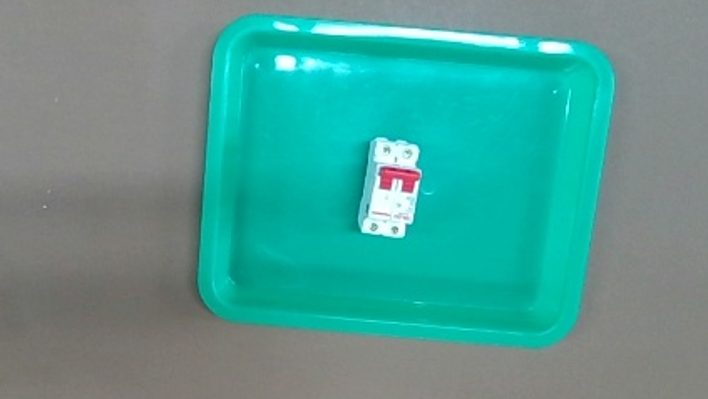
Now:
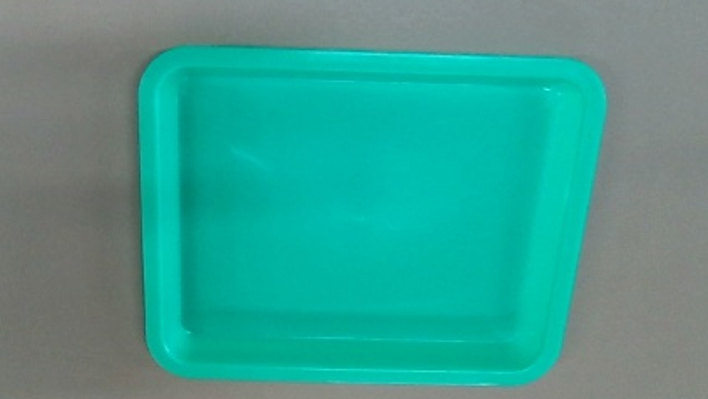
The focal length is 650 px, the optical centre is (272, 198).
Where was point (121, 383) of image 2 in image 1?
[167, 330]
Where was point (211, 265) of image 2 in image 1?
[261, 219]
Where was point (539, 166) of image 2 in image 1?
[556, 142]
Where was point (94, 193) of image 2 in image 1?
[163, 146]
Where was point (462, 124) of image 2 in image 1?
[488, 101]
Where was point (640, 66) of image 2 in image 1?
[642, 57]
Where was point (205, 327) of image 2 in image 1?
[249, 279]
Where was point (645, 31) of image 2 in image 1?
[646, 27]
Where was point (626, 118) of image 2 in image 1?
[632, 103]
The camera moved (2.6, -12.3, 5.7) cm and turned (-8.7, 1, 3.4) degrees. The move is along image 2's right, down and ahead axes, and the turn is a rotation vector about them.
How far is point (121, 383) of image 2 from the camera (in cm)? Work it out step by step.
In image 1: (167, 330)
Lens distortion: small
With the camera's turn undone = (167, 330) rotated by (8.7, -1, -3.4) degrees = (162, 236)
Shift in y = 236 - 383 = -147 px
Pixels from centre = 236 - 198 = 38 px
Depth = (focal length * move down - pixels from centre * move ahead) / shift = (650 * (-12.3) - 38 * 5.7) / (-147) = (-7995 - 216.6) / (-147) = -8211.6 / (-147) = 55.9 cm
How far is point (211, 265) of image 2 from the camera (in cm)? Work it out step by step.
In image 1: (261, 219)
Lens distortion: small
With the camera's turn undone = (261, 219) rotated by (8.7, -1, -3.4) degrees = (248, 121)
Shift in y = 121 - 265 = -144 px
Pixels from centre = 121 - 198 = -77 px
Depth = (focal length * move down - pixels from centre * move ahead) / shift = (650 * (-12.3) - (-77) * 5.7) / (-144) = (-7995 - (-438.9)) / (-144) = -7556.1 / (-144) = 52.5 cm
